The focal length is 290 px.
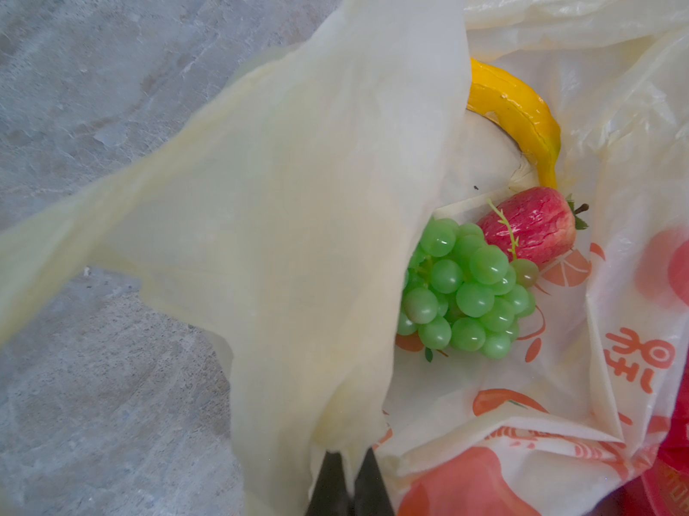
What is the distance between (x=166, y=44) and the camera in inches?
7.78

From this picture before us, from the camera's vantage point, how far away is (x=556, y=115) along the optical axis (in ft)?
0.732

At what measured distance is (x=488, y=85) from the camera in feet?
0.737

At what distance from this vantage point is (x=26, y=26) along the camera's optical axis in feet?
0.587

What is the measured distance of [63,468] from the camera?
0.428 feet

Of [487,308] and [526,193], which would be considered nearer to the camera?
[487,308]

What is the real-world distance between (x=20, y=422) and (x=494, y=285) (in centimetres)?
23.3

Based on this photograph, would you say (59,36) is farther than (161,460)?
Yes

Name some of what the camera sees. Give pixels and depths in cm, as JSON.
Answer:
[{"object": "yellow banana", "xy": [522, 116], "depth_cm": 22.6}, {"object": "strawberry", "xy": [528, 228], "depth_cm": 18.0}]

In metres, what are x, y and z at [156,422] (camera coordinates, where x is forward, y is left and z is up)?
(0.143, 0.093, -0.077)

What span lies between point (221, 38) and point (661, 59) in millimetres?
266

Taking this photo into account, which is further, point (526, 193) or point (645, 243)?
point (526, 193)

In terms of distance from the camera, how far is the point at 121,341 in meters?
0.149

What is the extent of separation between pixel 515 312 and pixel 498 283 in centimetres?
2.0

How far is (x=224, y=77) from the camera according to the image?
0.202 metres

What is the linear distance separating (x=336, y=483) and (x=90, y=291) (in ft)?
0.520

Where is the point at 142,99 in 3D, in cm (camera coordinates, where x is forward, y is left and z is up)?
(18.4, 12.5, 9.2)

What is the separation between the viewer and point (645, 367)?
132mm
